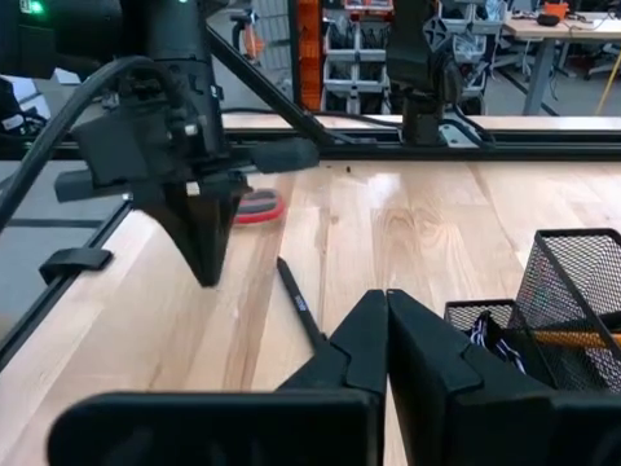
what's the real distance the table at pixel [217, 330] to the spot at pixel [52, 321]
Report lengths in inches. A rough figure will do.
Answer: approx 5 inches
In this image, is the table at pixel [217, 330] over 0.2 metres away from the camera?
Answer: Yep
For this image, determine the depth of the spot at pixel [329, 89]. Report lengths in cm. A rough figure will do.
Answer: Somewhere near 214 centimetres.
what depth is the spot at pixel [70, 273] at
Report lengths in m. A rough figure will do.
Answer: 0.41 metres or so.
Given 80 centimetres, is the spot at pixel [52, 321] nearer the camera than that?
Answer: Yep
